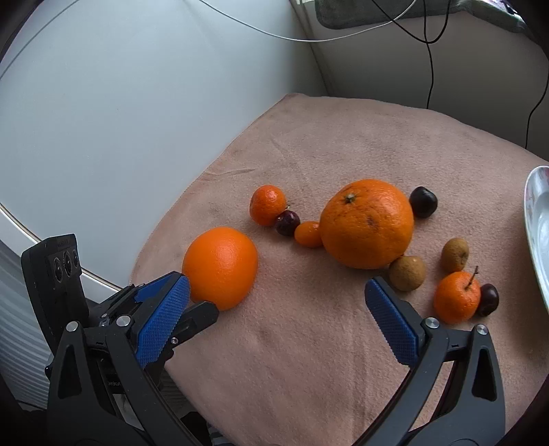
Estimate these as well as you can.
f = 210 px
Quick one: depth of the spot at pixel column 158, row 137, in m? 0.248 meters
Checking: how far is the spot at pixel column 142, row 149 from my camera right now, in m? 0.237 meters
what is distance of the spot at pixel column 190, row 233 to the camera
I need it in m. 0.266 meters
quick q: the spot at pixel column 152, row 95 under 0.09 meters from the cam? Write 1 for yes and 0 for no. 0
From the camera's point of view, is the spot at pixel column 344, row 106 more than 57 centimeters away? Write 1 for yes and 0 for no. 0
